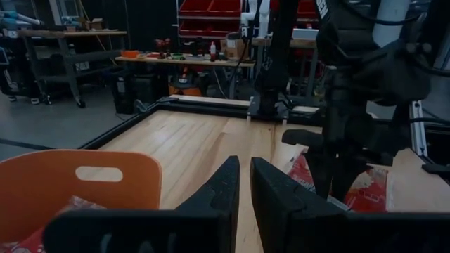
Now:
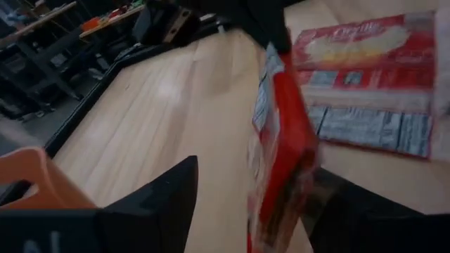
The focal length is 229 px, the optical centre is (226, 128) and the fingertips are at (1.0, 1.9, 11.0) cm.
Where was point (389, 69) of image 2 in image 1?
[359, 200]
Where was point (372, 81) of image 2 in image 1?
[348, 203]
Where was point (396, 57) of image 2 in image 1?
[363, 194]
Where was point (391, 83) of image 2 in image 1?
[358, 209]
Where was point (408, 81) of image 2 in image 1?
[368, 210]
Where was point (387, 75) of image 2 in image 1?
[357, 203]
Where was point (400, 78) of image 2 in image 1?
[363, 208]
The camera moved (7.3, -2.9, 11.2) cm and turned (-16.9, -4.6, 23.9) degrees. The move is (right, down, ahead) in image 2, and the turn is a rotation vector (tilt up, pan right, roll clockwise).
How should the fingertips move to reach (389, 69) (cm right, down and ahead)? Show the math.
In image 1: (359, 200)
Lens distortion: small
Corrected for the turn = (359, 200) rotated by (16.9, 4.6, -23.9) degrees = (387, 69)
Parallax in x = 387 - 389 = -2 px, too small to triangulate
Estimated depth: about 24.4 cm
Right of the camera: about 17.6 cm
Down from the camera: about -6.4 cm
From the fingertips = (right, down, depth) - fingertips = (17.6, -6.4, 24.4) - (1.0, 1.9, 11.0) = (16.6, -8.3, 13.4) cm
Between the fingers? no
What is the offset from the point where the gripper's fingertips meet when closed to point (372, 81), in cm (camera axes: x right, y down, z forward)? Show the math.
In image 1: (348, 203)
Lens distortion: small
Corrected for the turn = (348, 203) rotated by (16.9, 4.6, -23.9) degrees = (377, 76)
Parallax in x = 377 - 372 = 5 px, too small to triangulate
Estimated depth: about 24.3 cm
Right of the camera: about 15.7 cm
Down from the camera: about -5.1 cm
From the fingertips = (right, down, depth) - fingertips = (15.7, -5.1, 24.3) - (1.0, 1.9, 11.0) = (14.7, -7.0, 13.3) cm
Between the fingers? no
